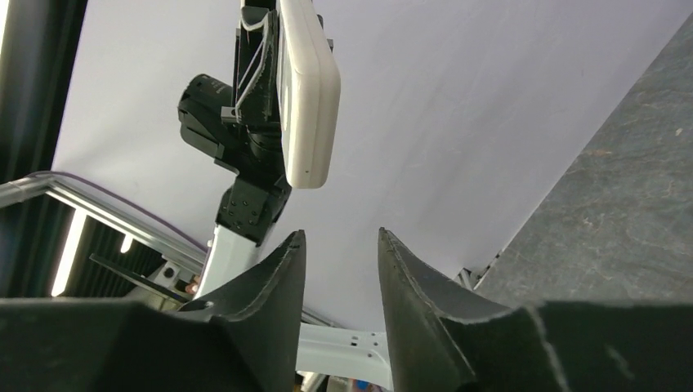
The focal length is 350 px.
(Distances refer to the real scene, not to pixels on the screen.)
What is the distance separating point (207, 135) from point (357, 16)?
0.425m

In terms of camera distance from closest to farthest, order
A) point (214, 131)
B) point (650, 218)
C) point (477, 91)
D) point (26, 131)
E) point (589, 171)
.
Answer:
point (214, 131)
point (650, 218)
point (589, 171)
point (477, 91)
point (26, 131)

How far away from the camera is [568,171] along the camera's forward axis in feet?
1.958

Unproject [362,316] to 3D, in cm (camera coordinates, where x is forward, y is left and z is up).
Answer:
(84.6, -4.2, -28.8)

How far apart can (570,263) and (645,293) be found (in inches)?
4.67

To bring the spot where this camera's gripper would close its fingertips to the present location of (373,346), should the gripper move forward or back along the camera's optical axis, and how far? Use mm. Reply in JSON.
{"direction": "forward", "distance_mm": 326}

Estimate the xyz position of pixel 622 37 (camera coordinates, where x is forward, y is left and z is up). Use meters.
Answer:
(0.603, -0.479, 0.274)

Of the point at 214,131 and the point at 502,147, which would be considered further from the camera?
the point at 502,147

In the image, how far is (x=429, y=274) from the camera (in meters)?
0.095

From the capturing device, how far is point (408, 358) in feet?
0.266

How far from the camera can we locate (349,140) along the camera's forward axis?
0.712m

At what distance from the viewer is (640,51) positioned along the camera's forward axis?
606 mm

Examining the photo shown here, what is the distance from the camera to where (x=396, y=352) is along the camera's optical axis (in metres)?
0.101

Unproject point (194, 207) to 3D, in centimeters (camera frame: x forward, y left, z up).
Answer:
(79.8, 34.0, -2.4)

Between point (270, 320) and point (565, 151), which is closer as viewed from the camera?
point (270, 320)

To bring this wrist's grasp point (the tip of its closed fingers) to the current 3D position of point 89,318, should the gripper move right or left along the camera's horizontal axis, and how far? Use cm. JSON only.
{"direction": "left", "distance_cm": 2.3}

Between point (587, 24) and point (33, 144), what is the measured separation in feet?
9.149

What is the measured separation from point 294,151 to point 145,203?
0.806 m

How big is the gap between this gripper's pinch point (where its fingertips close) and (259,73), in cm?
11.7

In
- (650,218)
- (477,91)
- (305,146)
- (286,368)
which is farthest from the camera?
(477,91)

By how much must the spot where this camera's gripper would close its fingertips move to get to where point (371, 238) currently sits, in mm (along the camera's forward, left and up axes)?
(627, -60, -76)

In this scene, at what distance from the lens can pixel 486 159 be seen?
2.279ft

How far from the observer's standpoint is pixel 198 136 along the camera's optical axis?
1.151 ft

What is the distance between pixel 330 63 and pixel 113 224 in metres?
0.867

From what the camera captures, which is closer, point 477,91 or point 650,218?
point 650,218

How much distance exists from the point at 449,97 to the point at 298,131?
60.1cm

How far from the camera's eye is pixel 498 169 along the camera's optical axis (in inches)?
27.49
